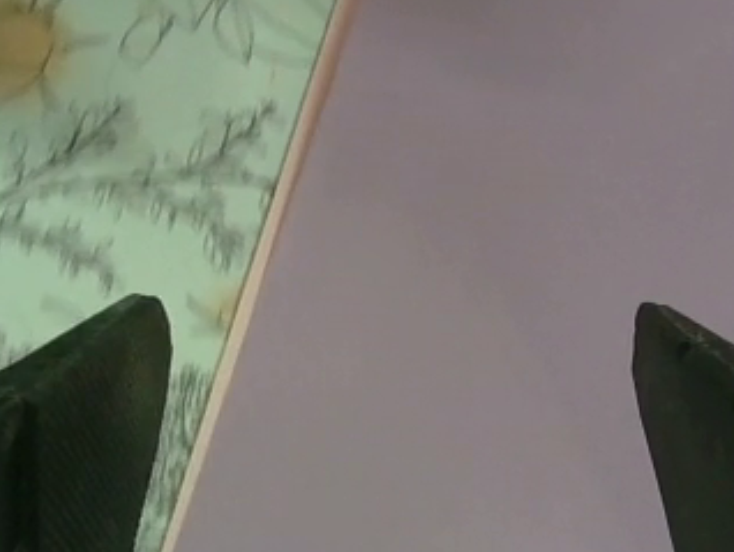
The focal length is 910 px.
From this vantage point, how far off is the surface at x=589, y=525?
22.8 cm
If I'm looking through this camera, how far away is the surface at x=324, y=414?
20.0 cm
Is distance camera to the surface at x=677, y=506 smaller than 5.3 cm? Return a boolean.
false
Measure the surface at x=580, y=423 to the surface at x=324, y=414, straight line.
6.1 cm
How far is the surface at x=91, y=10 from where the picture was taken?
15.5 cm
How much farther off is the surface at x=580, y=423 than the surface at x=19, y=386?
10.0 cm
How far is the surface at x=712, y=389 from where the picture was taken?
10.9 cm
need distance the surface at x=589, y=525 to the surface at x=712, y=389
12.9 cm
